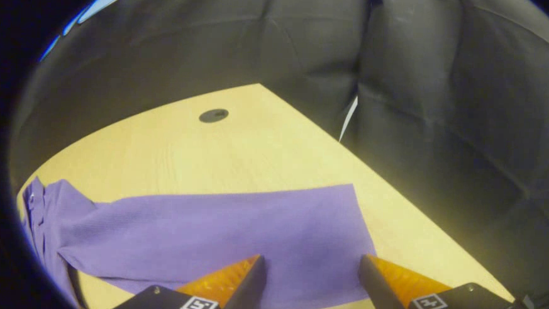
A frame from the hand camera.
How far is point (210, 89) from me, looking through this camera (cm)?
Around 49.6 cm.
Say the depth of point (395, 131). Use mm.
Its depth is about 449 mm.
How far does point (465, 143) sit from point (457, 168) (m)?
My estimate is 0.073 m.
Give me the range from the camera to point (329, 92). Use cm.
Roughly 57.3 cm.
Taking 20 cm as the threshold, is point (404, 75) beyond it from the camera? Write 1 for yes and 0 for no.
1
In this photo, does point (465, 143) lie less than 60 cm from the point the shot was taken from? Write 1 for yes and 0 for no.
1
